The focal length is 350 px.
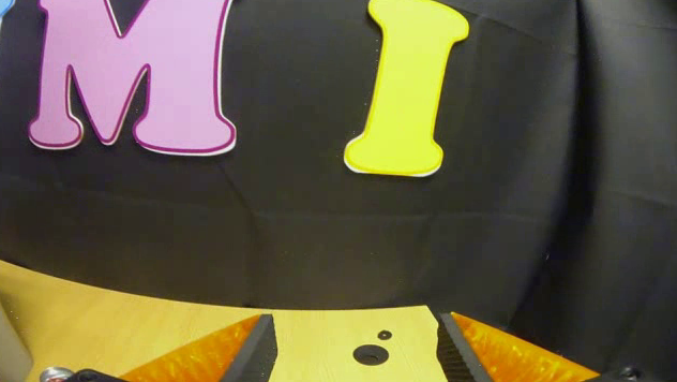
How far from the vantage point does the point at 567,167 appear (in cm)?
58.8

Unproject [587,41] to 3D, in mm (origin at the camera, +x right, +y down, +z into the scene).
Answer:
(512, -342, 493)

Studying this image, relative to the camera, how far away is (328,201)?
19.77 inches

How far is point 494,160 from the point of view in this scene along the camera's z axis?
21.28 inches

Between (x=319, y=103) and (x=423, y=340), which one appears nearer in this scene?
(x=319, y=103)

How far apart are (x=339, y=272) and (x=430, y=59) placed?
1.341 feet

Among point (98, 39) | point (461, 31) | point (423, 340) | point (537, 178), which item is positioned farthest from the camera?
point (537, 178)

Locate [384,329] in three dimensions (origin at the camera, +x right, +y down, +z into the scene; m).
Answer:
(0.075, 0.269, 0.532)

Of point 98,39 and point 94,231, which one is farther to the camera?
point 94,231

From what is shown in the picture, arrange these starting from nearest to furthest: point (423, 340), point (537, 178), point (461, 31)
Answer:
point (461, 31) < point (423, 340) < point (537, 178)

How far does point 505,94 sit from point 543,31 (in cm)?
18.3

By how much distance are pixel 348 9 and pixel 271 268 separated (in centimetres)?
46.1

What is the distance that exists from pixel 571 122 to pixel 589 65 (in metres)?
0.146

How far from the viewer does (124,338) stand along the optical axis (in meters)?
0.408

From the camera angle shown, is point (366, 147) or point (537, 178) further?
point (537, 178)

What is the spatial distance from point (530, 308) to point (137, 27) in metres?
0.962

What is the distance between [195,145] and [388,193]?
0.294m

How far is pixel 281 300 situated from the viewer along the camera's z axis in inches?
22.15

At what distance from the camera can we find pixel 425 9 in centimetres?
42.7

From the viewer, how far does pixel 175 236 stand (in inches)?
18.98

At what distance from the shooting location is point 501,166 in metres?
0.548

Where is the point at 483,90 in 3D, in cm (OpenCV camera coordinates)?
(23.5, -18.3, 49.4)

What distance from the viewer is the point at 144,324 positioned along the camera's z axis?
17.96 inches
